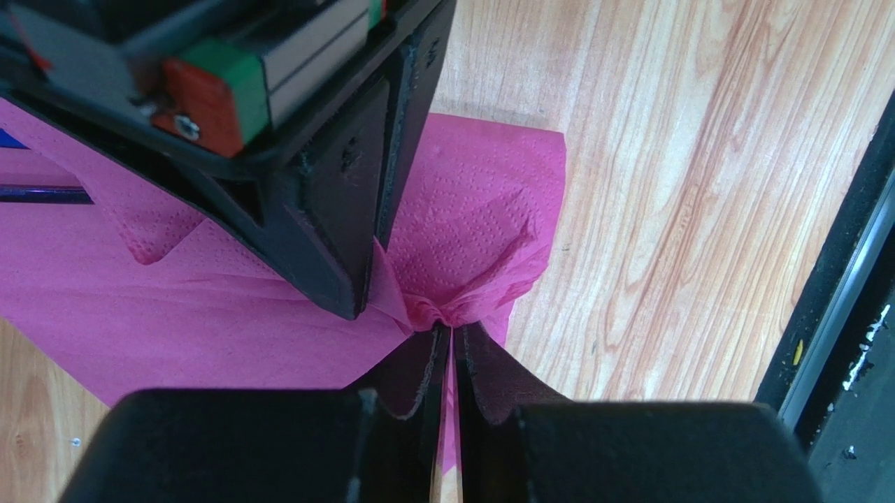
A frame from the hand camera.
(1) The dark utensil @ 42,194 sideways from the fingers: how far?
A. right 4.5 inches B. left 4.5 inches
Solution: B
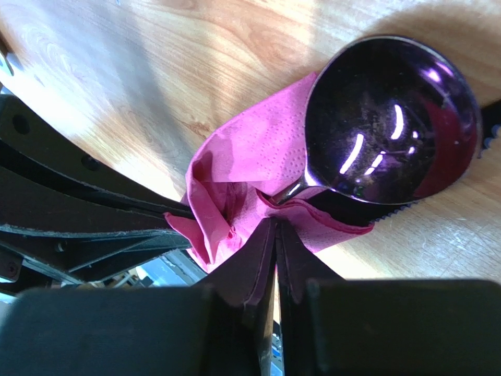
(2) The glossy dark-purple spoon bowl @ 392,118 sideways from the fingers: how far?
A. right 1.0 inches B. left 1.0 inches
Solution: A
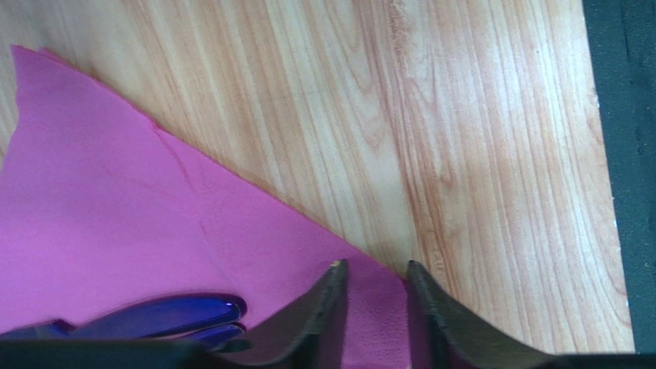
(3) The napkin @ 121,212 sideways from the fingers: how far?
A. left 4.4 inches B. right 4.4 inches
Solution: A
